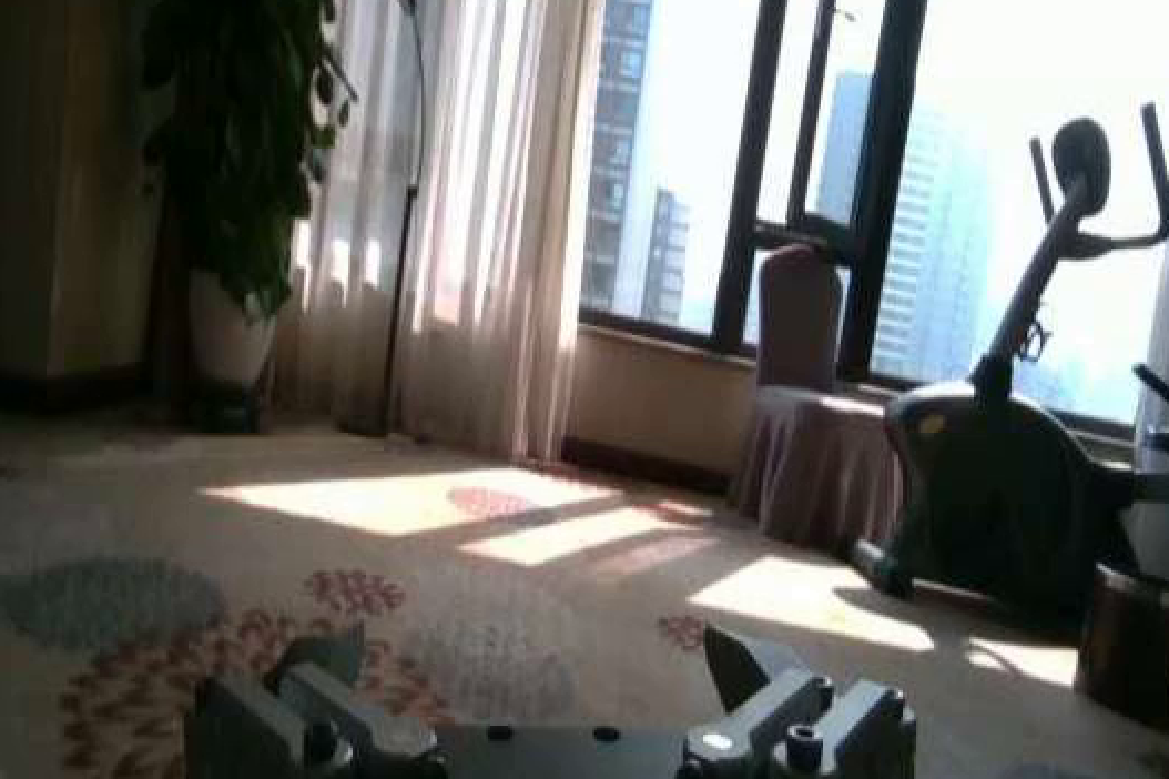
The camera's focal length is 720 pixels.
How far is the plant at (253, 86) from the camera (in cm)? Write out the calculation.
True span ≈ 58.9 cm
Edge pixels: (176, 92), (347, 81)
Apparent span = √((347 - 176)² + (92 - 81)²) = 171 px
Distance from the camera = focal length × true span / apparent span = 720 × 58.9 / 171 = 248.0 cm
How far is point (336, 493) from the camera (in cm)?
214.7
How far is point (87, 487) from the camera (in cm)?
181.5
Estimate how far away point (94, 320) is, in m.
2.555
